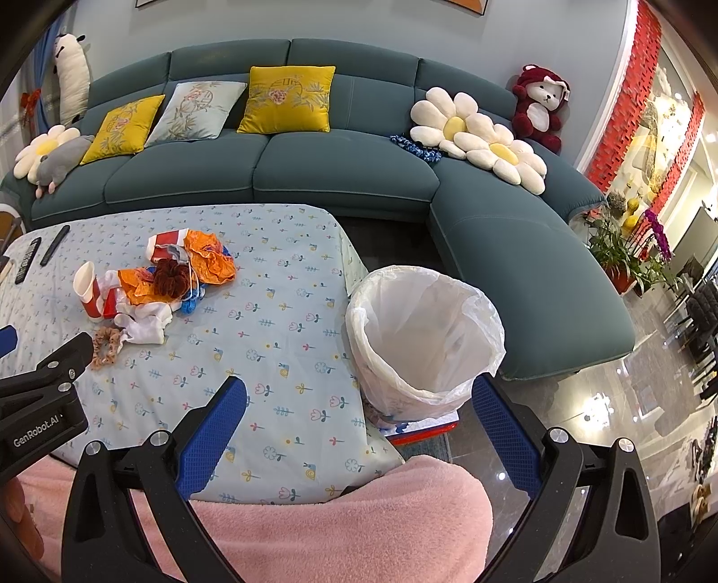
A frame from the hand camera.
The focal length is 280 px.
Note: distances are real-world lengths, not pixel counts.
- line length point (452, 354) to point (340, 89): 135.0 centimetres
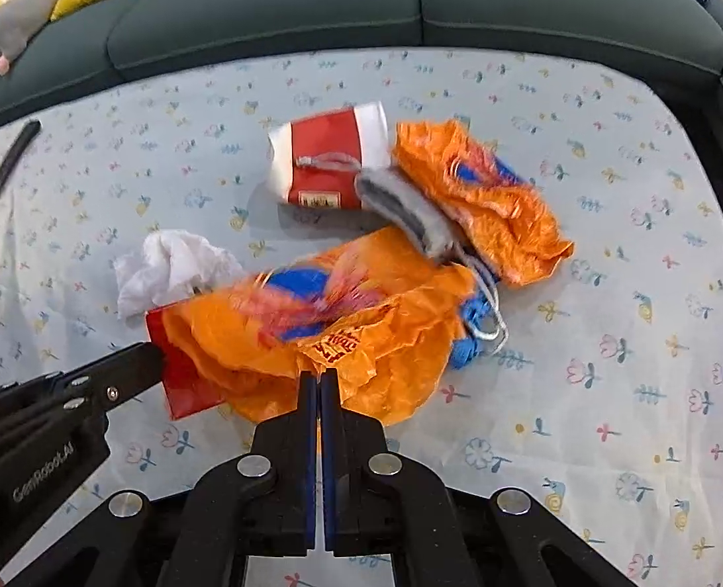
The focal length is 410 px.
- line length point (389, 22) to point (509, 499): 77.7 centimetres
